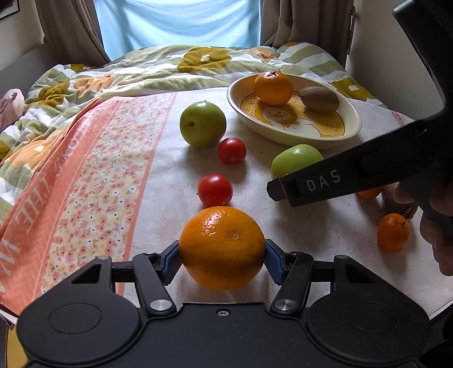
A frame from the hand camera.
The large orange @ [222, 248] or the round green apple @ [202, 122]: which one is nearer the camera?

the large orange

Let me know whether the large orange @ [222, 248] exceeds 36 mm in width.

yes

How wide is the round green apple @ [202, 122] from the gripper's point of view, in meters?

Best guess: 0.052 m.

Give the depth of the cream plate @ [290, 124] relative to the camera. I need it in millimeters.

The cream plate @ [290, 124] sits about 268 mm away.

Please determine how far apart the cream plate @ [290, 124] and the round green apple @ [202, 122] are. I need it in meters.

Roughly 0.127 m.

